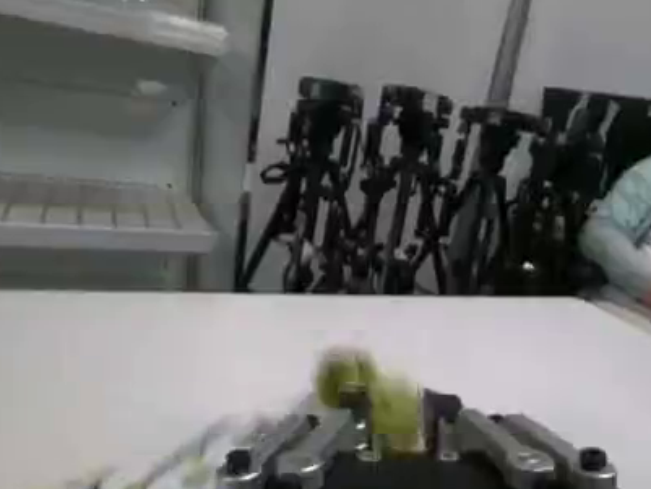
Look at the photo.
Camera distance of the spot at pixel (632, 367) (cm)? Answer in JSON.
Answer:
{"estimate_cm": 59.7}
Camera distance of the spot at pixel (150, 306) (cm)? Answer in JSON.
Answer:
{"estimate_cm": 54.8}
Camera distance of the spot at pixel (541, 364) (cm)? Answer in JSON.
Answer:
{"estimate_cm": 56.6}
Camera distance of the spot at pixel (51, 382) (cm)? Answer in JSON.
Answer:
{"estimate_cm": 40.3}
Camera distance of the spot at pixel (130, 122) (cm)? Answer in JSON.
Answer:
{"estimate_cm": 130.9}
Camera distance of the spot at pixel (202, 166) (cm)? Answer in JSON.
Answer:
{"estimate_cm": 137.2}
